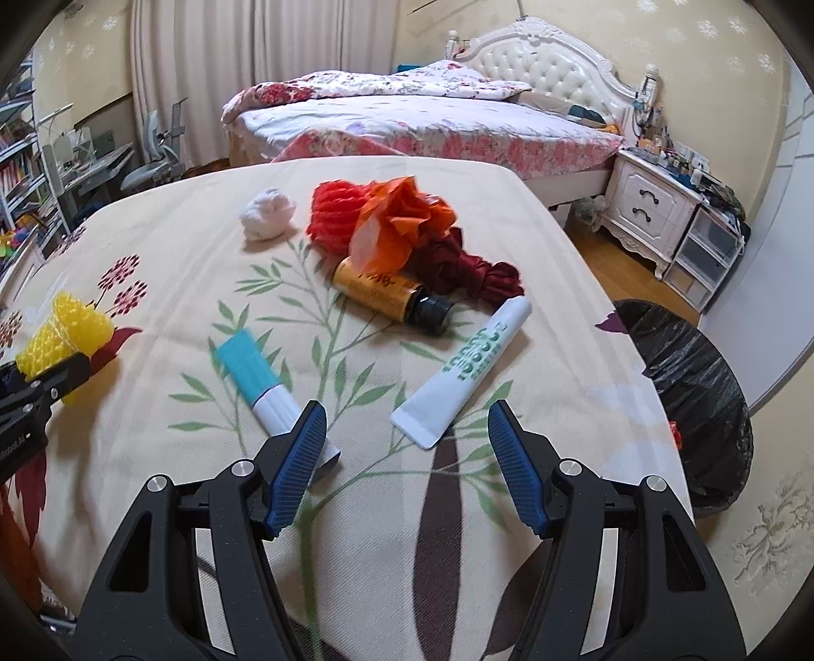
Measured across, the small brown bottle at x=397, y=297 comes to 2 cm.
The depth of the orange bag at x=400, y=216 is 16 cm.
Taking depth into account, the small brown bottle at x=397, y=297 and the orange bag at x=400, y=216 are 4 cm apart.
